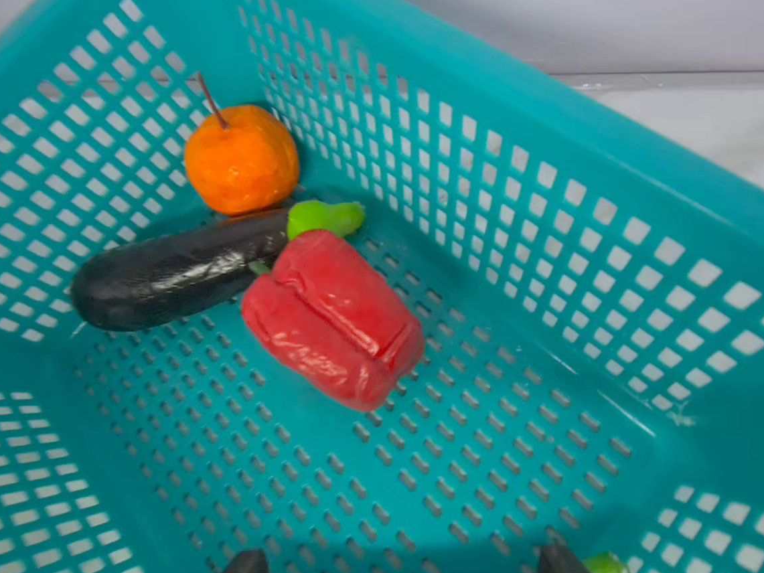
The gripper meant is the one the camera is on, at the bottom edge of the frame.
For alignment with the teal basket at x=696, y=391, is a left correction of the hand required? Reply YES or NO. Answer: NO.
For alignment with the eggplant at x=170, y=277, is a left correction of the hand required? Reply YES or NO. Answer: YES.
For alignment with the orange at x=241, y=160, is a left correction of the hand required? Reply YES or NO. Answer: YES.
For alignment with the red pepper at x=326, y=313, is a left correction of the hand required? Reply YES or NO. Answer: YES.
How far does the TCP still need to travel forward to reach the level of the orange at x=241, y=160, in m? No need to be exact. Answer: 0.18
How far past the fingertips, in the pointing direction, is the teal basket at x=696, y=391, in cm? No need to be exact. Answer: 7
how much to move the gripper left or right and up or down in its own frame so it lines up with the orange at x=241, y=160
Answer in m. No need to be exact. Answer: 0.08 to the left / 0.05 up
